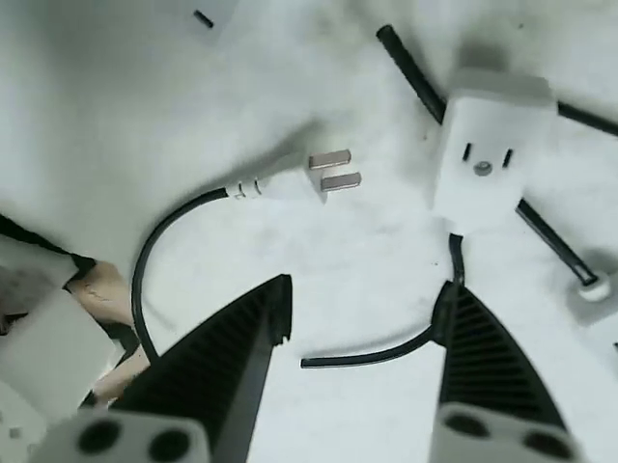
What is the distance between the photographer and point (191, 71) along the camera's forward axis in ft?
0.528

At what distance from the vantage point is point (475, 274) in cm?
19.3

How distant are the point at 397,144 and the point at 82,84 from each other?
0.398 feet

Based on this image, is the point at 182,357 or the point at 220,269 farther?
the point at 220,269

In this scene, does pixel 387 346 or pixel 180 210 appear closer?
pixel 180 210

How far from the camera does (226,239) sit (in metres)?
0.195

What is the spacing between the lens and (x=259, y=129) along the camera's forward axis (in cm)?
17.0

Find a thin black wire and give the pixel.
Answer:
[368,358]

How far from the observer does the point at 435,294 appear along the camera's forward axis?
0.657 ft

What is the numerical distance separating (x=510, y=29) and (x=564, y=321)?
13.3cm

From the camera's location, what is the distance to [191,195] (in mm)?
186

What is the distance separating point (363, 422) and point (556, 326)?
0.114 metres

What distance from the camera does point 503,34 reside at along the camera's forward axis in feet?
0.478

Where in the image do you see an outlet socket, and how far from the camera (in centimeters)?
(488, 145), 14.1 centimeters

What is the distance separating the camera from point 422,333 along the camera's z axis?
0.211 metres

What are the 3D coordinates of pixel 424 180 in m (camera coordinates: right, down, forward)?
(0.048, -0.018, 0.174)

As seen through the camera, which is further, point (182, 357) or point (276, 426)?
point (276, 426)

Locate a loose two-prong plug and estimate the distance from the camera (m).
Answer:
(294,183), 0.169 m

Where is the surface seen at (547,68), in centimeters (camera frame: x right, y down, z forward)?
(8.3, -5.4, 15.0)

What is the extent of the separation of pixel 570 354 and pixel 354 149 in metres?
0.147
